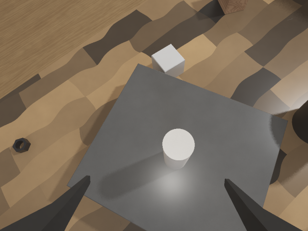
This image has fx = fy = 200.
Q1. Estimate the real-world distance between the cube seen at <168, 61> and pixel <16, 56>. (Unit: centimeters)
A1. Looks like 152.0 centimeters.

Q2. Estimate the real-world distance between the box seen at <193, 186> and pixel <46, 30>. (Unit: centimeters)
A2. Looks like 165.5 centimeters.

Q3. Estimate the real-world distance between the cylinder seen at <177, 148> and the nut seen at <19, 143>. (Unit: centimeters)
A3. Looks like 26.8 centimeters.

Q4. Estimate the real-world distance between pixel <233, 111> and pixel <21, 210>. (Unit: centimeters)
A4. Looks like 31.8 centimeters.

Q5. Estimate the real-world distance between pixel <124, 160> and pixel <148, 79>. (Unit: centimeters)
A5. Looks like 11.7 centimeters.

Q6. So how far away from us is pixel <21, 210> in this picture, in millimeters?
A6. I'd estimate 284 millimeters.

